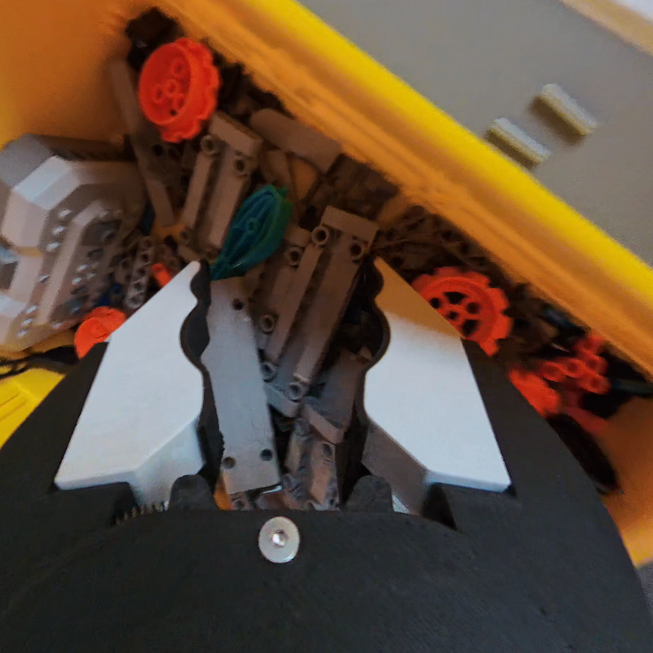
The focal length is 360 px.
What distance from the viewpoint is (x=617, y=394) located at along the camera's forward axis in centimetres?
16.4

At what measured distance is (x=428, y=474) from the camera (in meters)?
0.067

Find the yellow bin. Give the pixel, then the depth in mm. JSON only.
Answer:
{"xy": [4, 29], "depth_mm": 91}

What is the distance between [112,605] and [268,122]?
0.151 m

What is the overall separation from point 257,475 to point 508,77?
18.4 cm

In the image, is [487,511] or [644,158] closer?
[487,511]

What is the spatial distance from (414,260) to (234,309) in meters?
0.078

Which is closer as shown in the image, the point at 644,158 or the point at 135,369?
the point at 135,369

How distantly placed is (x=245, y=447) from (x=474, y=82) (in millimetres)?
170

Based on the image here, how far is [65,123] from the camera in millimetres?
128

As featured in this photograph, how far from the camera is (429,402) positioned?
0.080 meters

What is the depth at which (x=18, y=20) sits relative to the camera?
92 mm

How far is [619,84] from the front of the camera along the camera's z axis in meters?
0.130

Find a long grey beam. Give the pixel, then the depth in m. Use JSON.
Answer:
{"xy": [242, 382], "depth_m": 0.149}

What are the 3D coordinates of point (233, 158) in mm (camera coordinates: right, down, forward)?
(-39, -69, 136)

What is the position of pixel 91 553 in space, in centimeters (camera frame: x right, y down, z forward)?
(-3.3, 3.1, 4.9)

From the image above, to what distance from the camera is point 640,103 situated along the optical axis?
132 mm

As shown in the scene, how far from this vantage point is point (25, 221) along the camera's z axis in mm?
112
